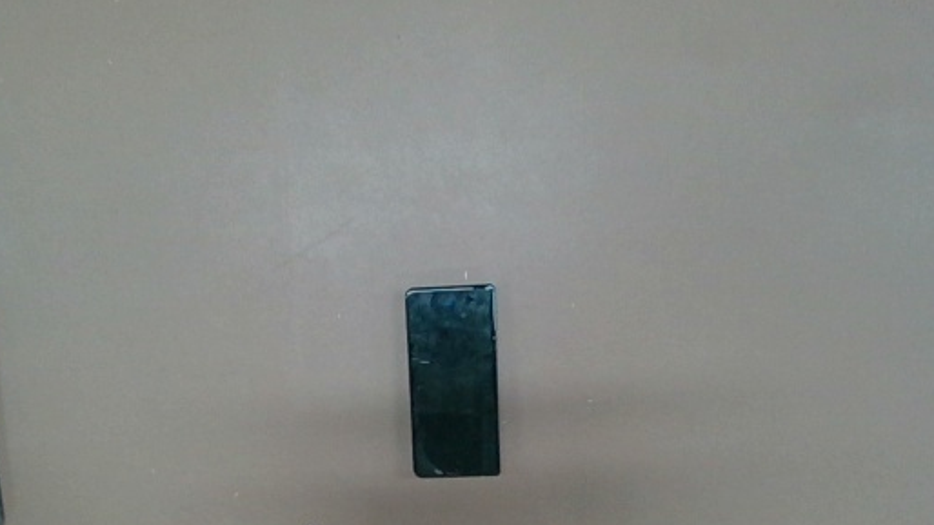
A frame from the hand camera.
What would a ruler say the black phone is, lengthwise? Reply in plain English. -> I'd say 0.156 m.
Could a parallel gripper set to 0.04 m close around the black phone? -> No
distance camera the black phone
Reply in plain English. -> Somewhere near 0.574 m.
